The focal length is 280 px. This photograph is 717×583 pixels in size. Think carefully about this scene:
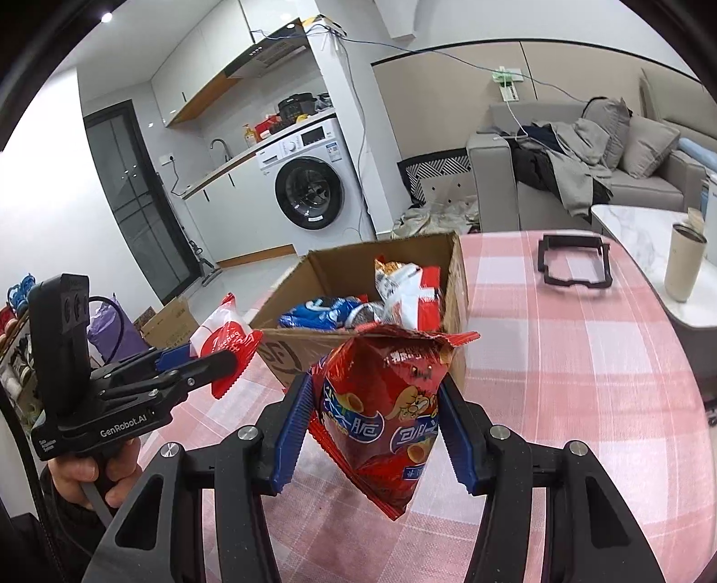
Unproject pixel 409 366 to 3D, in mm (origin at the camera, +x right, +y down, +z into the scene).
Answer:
(18, 26, 94)

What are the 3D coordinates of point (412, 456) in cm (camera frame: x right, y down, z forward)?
(2.1, 6.5, 9.5)

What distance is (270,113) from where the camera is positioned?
2224mm

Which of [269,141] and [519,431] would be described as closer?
[519,431]

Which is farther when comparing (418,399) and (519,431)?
(519,431)

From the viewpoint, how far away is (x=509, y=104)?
157.2 cm

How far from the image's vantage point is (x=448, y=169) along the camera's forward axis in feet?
7.537

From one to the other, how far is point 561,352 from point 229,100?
331.5 cm

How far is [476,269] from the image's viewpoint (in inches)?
17.93

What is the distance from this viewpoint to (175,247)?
2552 mm

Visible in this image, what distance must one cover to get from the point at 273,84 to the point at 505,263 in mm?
2727

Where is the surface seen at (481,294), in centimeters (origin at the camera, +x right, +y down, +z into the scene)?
(18.7, 0.2, 39.6)

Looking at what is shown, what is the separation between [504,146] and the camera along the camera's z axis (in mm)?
1237

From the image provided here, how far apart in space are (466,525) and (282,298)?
0.333 meters

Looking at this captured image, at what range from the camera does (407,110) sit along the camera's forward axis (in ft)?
6.835

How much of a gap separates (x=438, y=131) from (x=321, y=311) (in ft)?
7.934

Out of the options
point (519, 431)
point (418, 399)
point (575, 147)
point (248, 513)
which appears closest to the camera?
point (248, 513)

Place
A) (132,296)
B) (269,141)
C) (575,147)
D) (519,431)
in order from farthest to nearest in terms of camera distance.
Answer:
(269,141), (132,296), (575,147), (519,431)

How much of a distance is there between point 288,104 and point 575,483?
2558 mm

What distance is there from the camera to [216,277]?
290.5 cm

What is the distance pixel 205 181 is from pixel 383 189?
178.3 centimetres

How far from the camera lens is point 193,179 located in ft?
8.553
